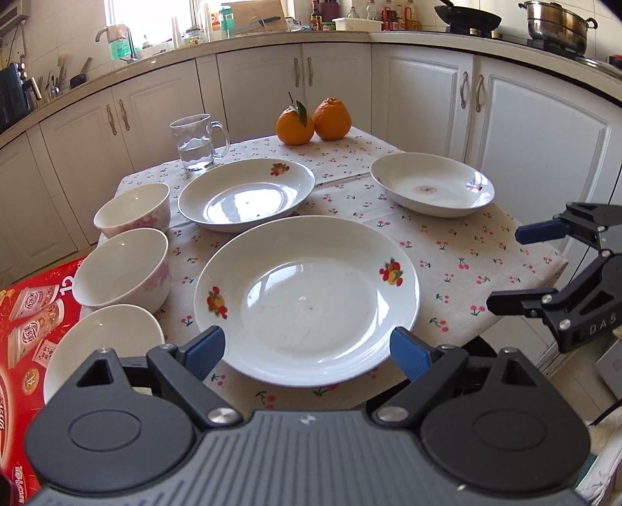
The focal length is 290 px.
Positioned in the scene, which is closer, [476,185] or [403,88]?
[476,185]

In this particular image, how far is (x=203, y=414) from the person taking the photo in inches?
2.25

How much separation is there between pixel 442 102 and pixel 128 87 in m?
1.259

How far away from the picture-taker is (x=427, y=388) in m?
0.071

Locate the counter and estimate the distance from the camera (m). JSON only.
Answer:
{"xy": [447, 249], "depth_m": 0.294}

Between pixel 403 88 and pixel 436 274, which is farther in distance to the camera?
pixel 403 88

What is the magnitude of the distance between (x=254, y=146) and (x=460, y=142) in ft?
2.672

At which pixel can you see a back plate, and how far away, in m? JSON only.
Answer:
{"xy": [247, 194], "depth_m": 0.402}

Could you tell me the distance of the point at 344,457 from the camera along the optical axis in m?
0.045

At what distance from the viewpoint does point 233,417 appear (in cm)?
5.7

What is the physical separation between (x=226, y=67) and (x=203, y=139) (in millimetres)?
794

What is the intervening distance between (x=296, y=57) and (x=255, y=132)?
403 millimetres

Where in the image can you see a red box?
(31, 311)

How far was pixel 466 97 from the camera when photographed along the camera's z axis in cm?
80.8

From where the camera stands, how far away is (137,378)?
87 millimetres

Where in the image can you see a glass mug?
(194, 142)

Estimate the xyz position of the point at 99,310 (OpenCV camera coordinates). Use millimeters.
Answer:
(-164, 38, 182)

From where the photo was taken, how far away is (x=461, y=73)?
76.9 cm

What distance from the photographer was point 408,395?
0.067 m

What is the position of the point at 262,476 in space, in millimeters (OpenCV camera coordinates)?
(-8, 37, 40)

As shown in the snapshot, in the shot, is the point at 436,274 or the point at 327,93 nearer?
the point at 436,274
